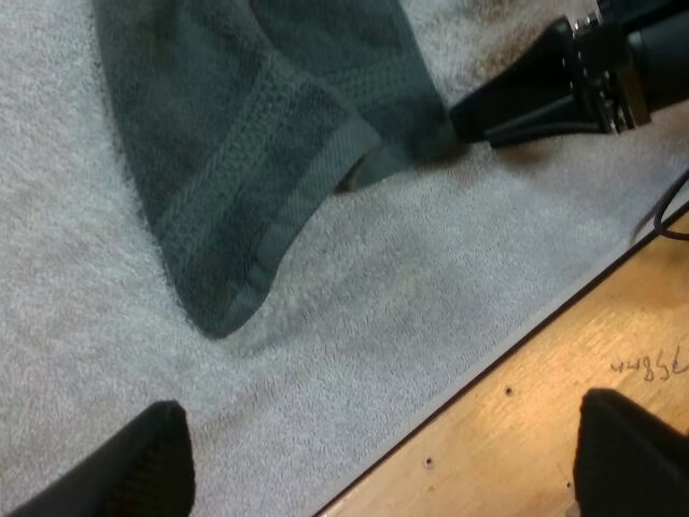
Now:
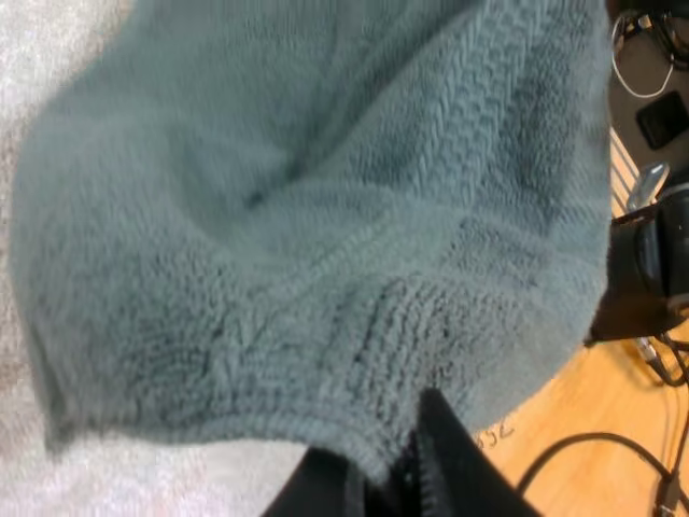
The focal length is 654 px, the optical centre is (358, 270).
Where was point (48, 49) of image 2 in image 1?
out of view
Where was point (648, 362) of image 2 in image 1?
out of view
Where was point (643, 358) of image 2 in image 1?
out of view
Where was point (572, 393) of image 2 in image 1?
out of view
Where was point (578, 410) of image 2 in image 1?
out of view
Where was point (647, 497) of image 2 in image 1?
out of view
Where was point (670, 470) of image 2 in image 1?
out of view
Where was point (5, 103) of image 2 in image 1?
out of view
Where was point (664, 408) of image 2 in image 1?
out of view
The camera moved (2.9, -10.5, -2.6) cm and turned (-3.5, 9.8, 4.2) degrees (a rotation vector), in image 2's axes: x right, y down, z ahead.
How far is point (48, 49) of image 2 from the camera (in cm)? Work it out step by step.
In image 1: out of view, so can't triangulate
Depth ~ 38.7 cm
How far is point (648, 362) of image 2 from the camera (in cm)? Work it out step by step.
In image 1: out of view, so can't triangulate
Depth ~ 59.8 cm
